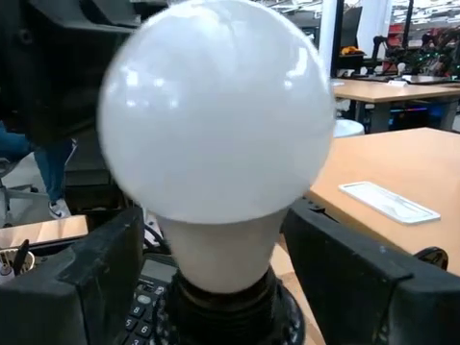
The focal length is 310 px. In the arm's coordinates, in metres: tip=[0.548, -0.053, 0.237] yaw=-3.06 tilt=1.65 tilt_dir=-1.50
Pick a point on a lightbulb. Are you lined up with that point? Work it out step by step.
Lightbulb: at (215, 114)
Going straight down, the gripper lands: below the picture
Gap right in the picture ≈ -0.001 m
Gap up in the picture ≈ -0.023 m (as if seen from straight overhead; perspective puts the point's pixel above the landing spot)
Picture right, in the arm's axes = (cos(yaw), sin(yaw)) = (cos(-3.06), sin(-3.06)) = (-0.997, -0.082)
Picture up, in the arm's axes = (-sin(yaw), cos(yaw)) = (0.082, -0.997)
Move = gap right * picture right + gap up * picture up = -0.001 * (-0.997, -0.082) + (-0.023) * (0.082, -0.997) = (-0.001, 0.023) m
Goal = tip + move = (0.548, -0.053) + (-0.001, 0.023) = (0.547, -0.030) m
Distance to move = sqrt((-0.001)^2 + 0.023^2) = 0.023 m
Lined up (within 0.02 m)? 0.023 >= 0.02, so no
